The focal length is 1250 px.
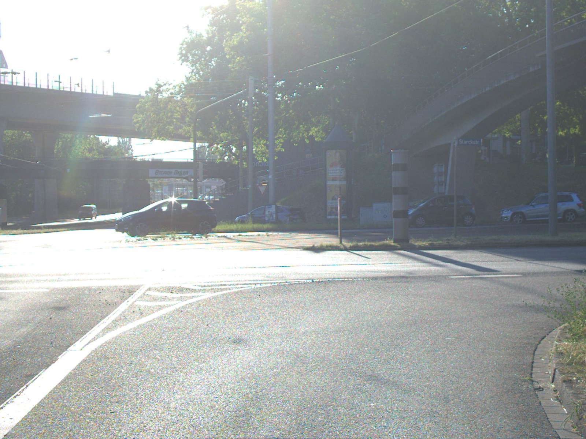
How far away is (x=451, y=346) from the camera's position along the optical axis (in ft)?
41.7

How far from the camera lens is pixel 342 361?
1156 cm

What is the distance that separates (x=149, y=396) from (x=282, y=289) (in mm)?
10524

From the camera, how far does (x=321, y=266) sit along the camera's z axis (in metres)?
25.3

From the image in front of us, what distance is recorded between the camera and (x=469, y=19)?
73037mm

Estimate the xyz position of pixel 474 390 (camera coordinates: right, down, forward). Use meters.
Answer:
(1.45, 1.35, 10.01)

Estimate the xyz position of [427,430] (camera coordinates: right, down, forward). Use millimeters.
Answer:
(879, 1367, 8212)

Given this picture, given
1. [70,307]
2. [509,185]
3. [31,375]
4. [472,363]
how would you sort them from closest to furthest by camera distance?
[31,375]
[472,363]
[70,307]
[509,185]

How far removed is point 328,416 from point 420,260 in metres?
18.9

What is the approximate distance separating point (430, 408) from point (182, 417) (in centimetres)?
180

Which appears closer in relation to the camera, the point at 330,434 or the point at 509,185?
the point at 330,434

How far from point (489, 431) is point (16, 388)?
3.81 metres

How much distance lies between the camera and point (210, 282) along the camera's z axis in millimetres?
20872

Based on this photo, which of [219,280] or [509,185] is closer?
[219,280]

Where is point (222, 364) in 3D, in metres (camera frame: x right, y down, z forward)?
(-0.63, 1.28, 11.18)

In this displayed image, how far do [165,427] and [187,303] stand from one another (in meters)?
8.91

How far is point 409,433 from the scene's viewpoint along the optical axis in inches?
319

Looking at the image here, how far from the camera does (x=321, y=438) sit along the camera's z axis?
801 cm

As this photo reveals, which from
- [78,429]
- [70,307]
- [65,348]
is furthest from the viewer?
[70,307]

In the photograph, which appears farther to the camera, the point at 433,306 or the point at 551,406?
the point at 433,306

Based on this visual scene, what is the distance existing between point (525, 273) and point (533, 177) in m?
53.7

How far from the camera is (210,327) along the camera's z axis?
14.2 meters

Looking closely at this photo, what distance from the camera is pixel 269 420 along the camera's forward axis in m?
8.51
